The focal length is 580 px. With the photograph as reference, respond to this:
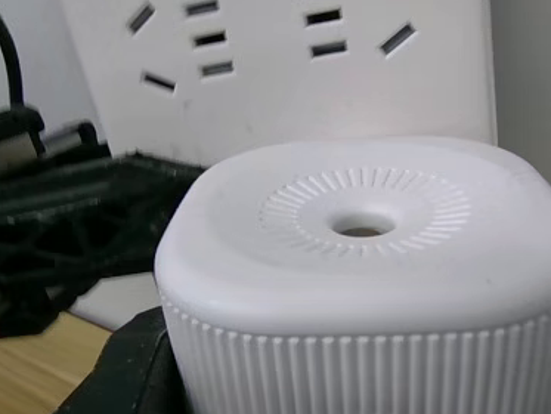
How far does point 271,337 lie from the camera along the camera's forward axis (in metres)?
0.062

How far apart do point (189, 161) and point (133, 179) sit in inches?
0.48

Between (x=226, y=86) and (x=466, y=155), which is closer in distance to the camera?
(x=466, y=155)

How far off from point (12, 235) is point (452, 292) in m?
0.108

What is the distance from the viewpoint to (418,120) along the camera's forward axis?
0.111 m

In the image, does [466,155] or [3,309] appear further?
[3,309]

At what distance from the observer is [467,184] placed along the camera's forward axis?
8.6cm

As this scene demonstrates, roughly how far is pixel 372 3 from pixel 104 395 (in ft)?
0.262

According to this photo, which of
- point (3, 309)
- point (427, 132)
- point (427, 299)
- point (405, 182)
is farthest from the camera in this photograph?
point (3, 309)

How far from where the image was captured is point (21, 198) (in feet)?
0.433

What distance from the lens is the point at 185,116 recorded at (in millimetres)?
123

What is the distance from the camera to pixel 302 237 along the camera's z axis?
75 mm

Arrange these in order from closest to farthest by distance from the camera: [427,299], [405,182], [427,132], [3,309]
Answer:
[427,299]
[405,182]
[427,132]
[3,309]

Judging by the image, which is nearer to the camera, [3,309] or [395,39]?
[395,39]

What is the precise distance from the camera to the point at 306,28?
11.1cm

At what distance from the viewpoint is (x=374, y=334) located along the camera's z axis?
60 mm

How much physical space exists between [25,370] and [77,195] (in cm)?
40.0

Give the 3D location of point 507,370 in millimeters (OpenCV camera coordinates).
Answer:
(26, 18, 62)

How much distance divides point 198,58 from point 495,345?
82 mm

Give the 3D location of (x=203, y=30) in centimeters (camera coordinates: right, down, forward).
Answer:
(-1.4, -3.4, 11.5)

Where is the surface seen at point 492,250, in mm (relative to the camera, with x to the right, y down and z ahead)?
(26, 5, 67)

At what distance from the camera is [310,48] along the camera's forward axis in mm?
112
